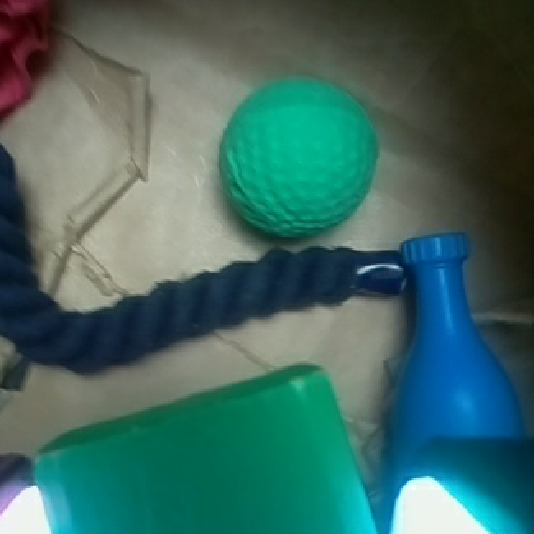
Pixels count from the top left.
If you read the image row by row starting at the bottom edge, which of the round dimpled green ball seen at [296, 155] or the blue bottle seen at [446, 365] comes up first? the blue bottle
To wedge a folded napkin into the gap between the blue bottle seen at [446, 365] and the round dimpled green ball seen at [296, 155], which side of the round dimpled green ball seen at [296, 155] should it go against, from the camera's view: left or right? right
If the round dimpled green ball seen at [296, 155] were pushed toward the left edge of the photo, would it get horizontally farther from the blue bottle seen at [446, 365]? yes
